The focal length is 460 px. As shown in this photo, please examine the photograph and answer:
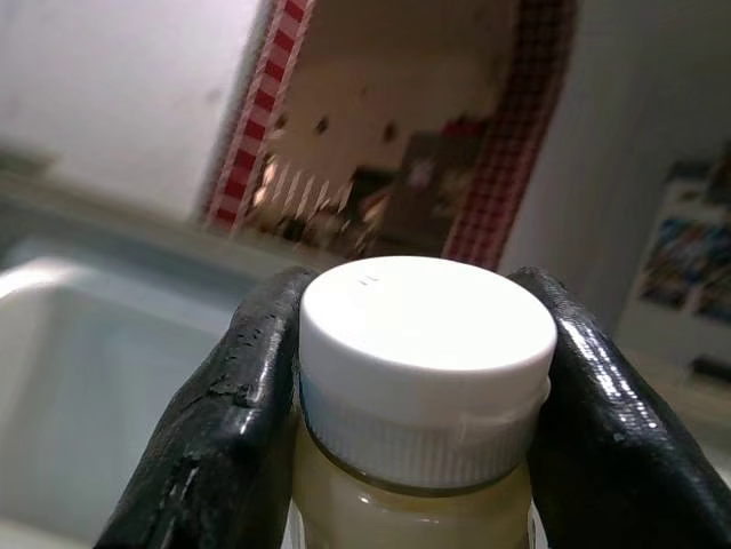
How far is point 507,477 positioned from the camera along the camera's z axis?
2.51 inches

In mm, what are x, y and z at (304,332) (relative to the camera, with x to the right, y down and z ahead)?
(-9, 8, 64)

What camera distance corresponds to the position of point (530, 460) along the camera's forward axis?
0.068 m

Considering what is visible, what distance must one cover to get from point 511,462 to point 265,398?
3.4cm

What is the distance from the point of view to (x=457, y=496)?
6.0 cm

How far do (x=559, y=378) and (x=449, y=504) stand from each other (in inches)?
0.89

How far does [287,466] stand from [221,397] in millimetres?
14

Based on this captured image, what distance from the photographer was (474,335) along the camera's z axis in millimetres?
61

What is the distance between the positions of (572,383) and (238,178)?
0.978 metres

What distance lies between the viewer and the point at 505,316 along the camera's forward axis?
0.066 metres

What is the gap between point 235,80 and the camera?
0.894 meters

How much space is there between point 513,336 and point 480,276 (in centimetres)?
1.8

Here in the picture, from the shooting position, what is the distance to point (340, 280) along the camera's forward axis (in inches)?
2.85

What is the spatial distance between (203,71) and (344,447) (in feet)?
3.183

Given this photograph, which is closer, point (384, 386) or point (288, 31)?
point (384, 386)

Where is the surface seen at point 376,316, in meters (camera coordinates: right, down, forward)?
(0.001, 0.006, 0.064)

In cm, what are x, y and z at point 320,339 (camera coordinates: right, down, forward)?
(-0.6, 0.9, 6.0)

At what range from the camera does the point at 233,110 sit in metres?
0.910

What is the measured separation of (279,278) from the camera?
8.4cm

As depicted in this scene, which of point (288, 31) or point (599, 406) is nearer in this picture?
point (599, 406)
